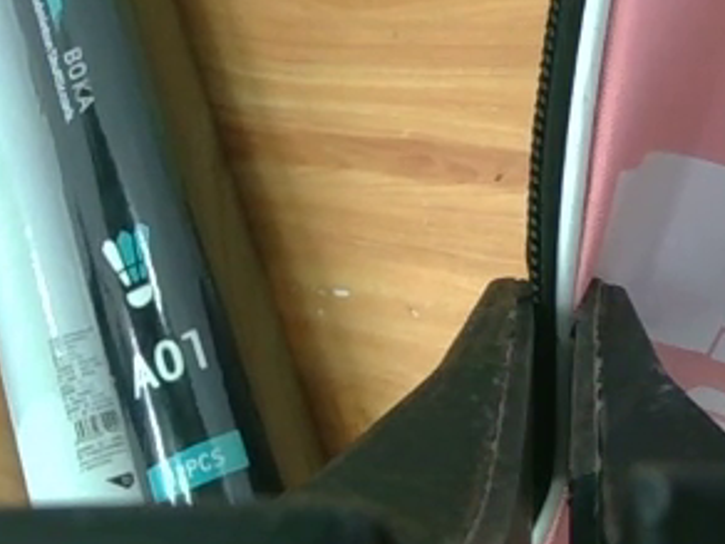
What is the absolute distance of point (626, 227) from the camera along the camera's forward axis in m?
0.136

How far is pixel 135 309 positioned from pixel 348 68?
0.119 meters

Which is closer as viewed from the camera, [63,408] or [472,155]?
[472,155]

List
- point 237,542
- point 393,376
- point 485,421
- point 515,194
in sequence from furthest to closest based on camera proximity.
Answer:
point 393,376 → point 515,194 → point 485,421 → point 237,542

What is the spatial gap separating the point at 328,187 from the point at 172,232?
60 millimetres

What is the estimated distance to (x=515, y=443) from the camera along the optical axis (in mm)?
91

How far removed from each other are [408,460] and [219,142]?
0.377 meters

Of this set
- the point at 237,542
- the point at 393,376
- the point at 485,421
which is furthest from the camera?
the point at 393,376

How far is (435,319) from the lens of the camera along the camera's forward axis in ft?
1.266

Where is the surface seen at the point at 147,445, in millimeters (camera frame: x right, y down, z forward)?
(-72, 60, 397)

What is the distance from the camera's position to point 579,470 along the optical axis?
0.082 metres

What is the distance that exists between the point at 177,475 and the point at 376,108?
14.8 centimetres

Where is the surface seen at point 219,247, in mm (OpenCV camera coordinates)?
(-52, -10, 418)

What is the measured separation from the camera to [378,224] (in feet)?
1.330

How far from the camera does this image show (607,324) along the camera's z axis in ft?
0.391

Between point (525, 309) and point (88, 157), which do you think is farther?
point (88, 157)

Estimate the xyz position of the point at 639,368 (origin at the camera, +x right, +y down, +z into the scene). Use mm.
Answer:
(28, 10, 106)

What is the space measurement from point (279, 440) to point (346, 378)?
0.126 ft

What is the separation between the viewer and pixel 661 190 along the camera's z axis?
138 mm

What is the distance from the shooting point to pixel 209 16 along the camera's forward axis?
47.5cm

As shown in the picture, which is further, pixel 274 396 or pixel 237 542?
pixel 274 396

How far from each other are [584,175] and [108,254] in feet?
1.012

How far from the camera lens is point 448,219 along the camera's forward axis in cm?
38.2
